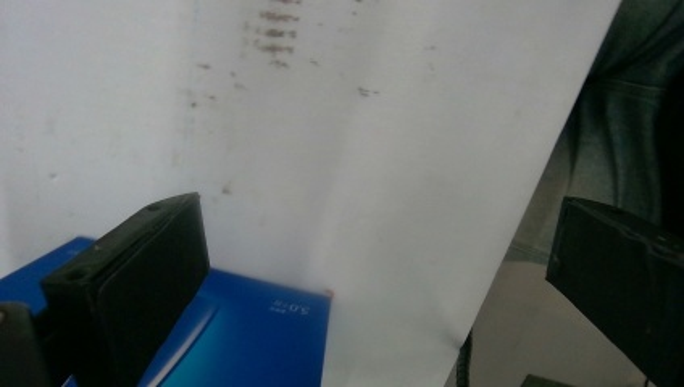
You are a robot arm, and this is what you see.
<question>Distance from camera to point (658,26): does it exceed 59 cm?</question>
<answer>Nope.</answer>
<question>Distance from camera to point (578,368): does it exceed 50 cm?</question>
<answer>Yep.</answer>
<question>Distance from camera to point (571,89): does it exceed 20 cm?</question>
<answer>Yep.</answer>
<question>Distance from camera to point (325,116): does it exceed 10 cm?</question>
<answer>Yep.</answer>
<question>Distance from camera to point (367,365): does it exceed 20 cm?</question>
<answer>Yep.</answer>
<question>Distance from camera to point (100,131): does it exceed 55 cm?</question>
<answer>Nope.</answer>
